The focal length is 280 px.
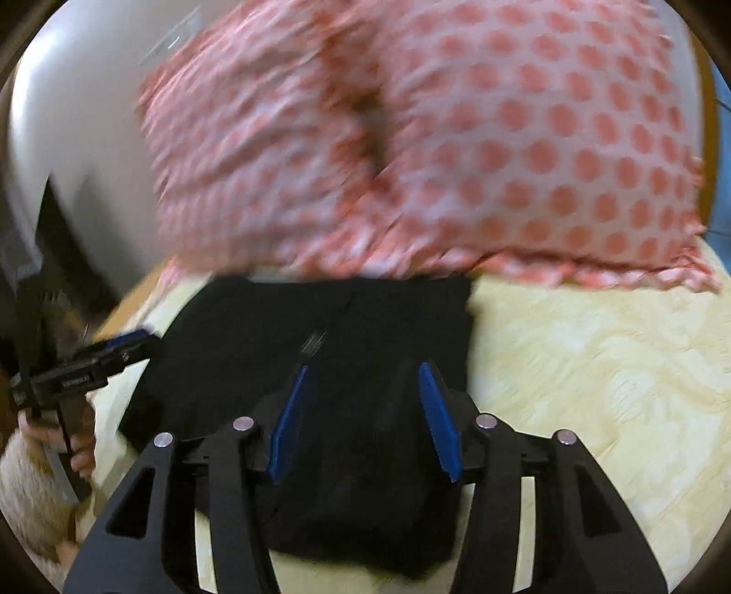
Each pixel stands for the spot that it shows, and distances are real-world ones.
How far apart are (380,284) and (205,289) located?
8.76 inches

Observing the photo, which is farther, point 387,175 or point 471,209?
point 387,175

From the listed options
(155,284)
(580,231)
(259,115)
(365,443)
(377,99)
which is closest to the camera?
(365,443)

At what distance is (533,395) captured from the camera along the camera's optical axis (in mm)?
162

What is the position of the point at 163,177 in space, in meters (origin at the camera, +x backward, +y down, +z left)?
(-0.371, -0.214, 0.356)

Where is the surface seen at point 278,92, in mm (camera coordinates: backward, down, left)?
(-266, -252, 105)

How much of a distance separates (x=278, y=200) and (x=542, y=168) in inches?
11.65

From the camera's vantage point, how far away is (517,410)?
15.8 centimetres

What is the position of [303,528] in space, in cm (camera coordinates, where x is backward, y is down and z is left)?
(-11.2, 12.4, 3.3)

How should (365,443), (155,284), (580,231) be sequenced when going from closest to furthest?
(365,443) < (580,231) < (155,284)

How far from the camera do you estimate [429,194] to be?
26.7cm

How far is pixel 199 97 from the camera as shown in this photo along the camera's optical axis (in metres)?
0.28

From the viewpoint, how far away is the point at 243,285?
29.6 centimetres

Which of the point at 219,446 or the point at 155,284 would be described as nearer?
the point at 219,446

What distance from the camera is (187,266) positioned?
0.45 m

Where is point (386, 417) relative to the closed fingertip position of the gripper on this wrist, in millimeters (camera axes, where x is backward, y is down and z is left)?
(-24, 33, -12)

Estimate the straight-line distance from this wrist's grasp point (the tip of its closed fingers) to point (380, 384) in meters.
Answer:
0.05

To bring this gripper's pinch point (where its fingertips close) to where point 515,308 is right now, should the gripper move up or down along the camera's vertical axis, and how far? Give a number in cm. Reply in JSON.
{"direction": "up", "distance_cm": 2.7}

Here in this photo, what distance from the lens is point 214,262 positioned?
0.41 metres

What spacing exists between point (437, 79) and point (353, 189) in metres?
0.17

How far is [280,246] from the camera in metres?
0.35

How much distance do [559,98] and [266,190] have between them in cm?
34.0

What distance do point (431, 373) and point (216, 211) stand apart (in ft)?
1.25

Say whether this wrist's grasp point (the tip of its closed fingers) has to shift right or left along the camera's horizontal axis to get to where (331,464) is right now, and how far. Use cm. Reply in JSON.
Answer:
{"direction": "left", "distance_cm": 2.0}

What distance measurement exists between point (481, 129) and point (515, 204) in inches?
2.91

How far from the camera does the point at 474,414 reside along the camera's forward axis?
0.273 ft

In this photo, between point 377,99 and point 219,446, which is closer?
point 219,446
